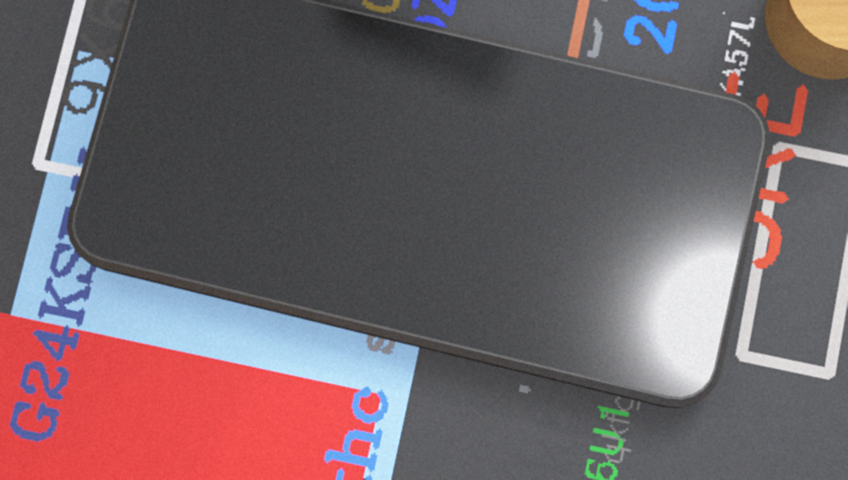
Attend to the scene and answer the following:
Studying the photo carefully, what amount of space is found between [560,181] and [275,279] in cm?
6.4

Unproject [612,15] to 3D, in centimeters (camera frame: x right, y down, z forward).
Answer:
(4.2, -5.0, 33.9)

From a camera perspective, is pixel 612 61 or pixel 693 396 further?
pixel 612 61

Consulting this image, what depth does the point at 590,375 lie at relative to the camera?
317 mm

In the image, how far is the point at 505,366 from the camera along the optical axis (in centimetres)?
32.0

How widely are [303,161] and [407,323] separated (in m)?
0.042

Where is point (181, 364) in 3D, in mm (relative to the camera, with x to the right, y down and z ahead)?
(-52, 27, 327)

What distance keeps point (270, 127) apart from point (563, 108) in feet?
0.207

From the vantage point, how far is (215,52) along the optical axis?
330mm

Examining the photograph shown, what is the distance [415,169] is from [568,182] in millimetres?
33

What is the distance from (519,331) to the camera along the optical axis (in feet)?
1.047

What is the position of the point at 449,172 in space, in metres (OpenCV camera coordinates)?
(0.005, -0.014, 0.325)

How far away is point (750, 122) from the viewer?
0.326m

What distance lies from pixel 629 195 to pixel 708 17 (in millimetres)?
47

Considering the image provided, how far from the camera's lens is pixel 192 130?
1.074 ft

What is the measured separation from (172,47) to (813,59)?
138mm

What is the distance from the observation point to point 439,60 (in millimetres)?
329

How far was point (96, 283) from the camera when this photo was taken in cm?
33.1

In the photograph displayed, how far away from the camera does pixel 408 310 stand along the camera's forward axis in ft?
1.050
